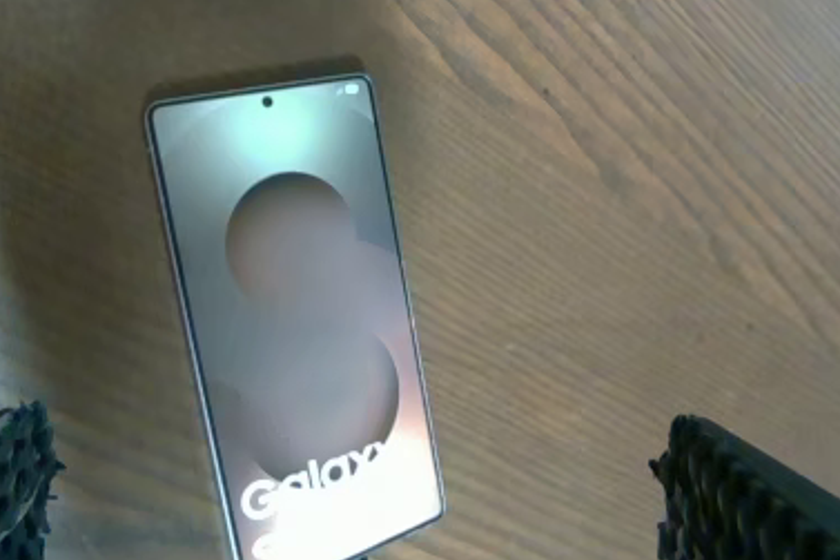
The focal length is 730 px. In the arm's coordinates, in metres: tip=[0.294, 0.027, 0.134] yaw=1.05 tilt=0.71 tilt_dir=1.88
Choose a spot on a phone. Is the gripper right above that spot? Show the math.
Phone: at (270, 172)
Going straight down, the gripper lands at: (133, 328)
Error right in the image ≈ 0.038 m
Error up in the image ≈ 0.048 m
Image right, in the arm's axes = (cos(yaw), sin(yaw)) = (cos(1.05), sin(1.05)) = (0.498, 0.867)
Image up, in the arm's axes = (-sin(yaw), cos(yaw)) = (-0.867, 0.498)
Move = error right × image right + error up × image up = 0.038 × (0.498, 0.867) + 0.048 × (-0.867, 0.498) = (-0.023, 0.057) m
Goal = tip + move = (0.294, 0.027) + (-0.023, 0.057) = (0.271, 0.084) m
Distance to move = √((-0.023)² + 0.057²) = 0.061 m
Lined up (within 0.02 m)? 0.061 ≥ 0.02, so no
